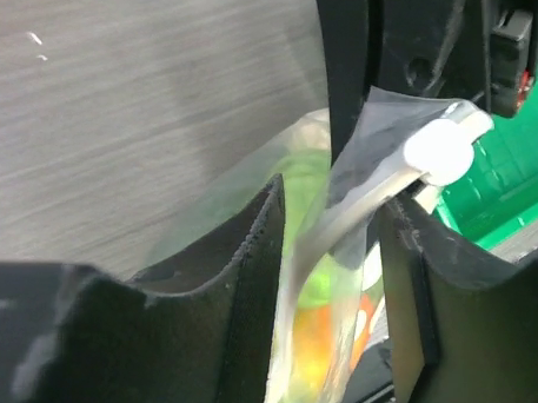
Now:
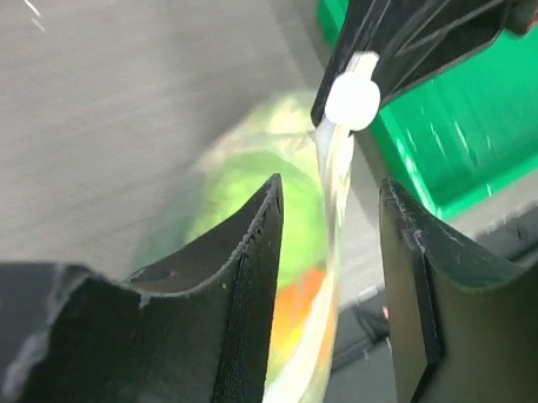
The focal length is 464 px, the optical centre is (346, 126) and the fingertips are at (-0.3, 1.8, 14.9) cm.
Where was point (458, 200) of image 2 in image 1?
[489, 233]
